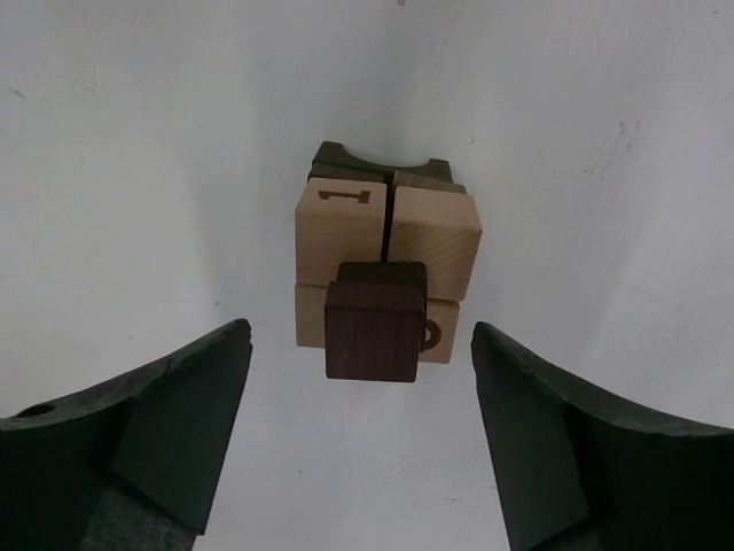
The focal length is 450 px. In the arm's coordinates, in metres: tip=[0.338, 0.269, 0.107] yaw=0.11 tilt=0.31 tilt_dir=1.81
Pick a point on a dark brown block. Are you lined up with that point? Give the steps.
Dark brown block: pixel (373, 323)
Going straight down, the gripper lands at: (359, 329)
Gap right in the image ≈ 0.005 m
Gap up in the image ≈ 0.010 m
Image right, in the arm's axes = (cos(yaw), sin(yaw)) = (cos(0.11), sin(0.11)) = (0.994, 0.110)
Image up, in the arm's axes = (-sin(yaw), cos(yaw)) = (-0.110, 0.994)
Move = gap right × image right + gap up × image up = 0.005 × (0.994, 0.110) + 0.010 × (-0.110, 0.994) = (0.004, 0.010) m
New position = tip + move = (0.338, 0.269) + (0.004, 0.010) = (0.342, 0.279) m
Distance to move = √(0.004² + 0.010²) = 0.011 m
Lined up (within 0.02 m)? 0.011 < 0.02, so yes
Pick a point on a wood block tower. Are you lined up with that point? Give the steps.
Wood block tower: pixel (384, 246)
Going straight down, the gripper lands at: (359, 329)
Gap right in the image ≈ 0.007 m
Gap up in the image ≈ 0.018 m
Image right, in the arm's axes = (cos(yaw), sin(yaw)) = (cos(0.11), sin(0.11)) = (0.994, 0.110)
Image up, in the arm's axes = (-sin(yaw), cos(yaw)) = (-0.110, 0.994)
Move = gap right × image right + gap up × image up = 0.007 × (0.994, 0.110) + 0.018 × (-0.110, 0.994) = (0.005, 0.019) m
New position = tip + move = (0.338, 0.269) + (0.005, 0.019) = (0.343, 0.288) m
Distance to move = √(0.005² + 0.019²) = 0.01965 m
Lined up (within 0.02 m)? 0.01965 < 0.02, so yes
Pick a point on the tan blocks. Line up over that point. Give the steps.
Tan blocks: pixel (435, 235)
Going straight down, the gripper lands at: (359, 329)
Gap right in the image ≈ 0.025 m
Gap up in the image ≈ 0.024 m
Image right, in the arm's axes = (cos(yaw), sin(yaw)) = (cos(0.11), sin(0.11)) = (0.994, 0.110)
Image up, in the arm's axes = (-sin(yaw), cos(yaw)) = (-0.110, 0.994)
Move = gap right × image right + gap up × image up = 0.025 × (0.994, 0.110) + 0.024 × (-0.110, 0.994) = (0.022, 0.027) m
New position = tip + move = (0.338, 0.269) + (0.022, 0.027) = (0.360, 0.296) m
Distance to move = √(0.022² + 0.027²) = 0.035 m
Lined up before moving (within 0.02 m)? 0.035 ≥ 0.02, so no
